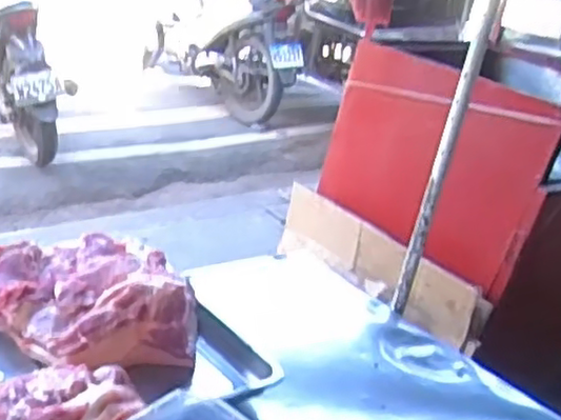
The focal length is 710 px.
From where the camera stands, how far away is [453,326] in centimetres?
175.8

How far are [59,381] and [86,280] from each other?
0.539ft

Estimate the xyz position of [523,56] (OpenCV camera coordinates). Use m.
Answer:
(0.661, -0.429, 2.166)

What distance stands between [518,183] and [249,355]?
44.43 inches

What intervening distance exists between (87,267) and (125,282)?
81mm

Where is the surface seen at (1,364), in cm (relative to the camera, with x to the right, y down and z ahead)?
(-35.7, 20.0, 86.1)

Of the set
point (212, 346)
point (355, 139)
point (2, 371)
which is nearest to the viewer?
point (2, 371)

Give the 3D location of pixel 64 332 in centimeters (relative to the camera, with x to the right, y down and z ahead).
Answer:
(-26.2, 14.9, 83.0)

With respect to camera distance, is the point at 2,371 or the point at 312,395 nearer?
the point at 2,371

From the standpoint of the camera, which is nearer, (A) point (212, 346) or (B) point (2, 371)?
(B) point (2, 371)

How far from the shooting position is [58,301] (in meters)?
0.866

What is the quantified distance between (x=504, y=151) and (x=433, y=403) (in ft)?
3.215

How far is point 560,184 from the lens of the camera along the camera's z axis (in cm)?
197.2

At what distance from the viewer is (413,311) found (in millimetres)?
1798

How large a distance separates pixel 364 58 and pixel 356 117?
17.2cm

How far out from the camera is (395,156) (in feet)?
6.459

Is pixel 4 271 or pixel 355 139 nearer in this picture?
pixel 4 271

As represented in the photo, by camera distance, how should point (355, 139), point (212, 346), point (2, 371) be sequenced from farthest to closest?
point (355, 139) > point (212, 346) > point (2, 371)

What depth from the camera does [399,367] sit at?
1.029 metres

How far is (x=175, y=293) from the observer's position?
883 millimetres

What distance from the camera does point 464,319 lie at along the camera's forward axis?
172.9 cm

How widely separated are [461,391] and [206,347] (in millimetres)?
352

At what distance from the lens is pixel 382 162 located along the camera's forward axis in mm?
2008
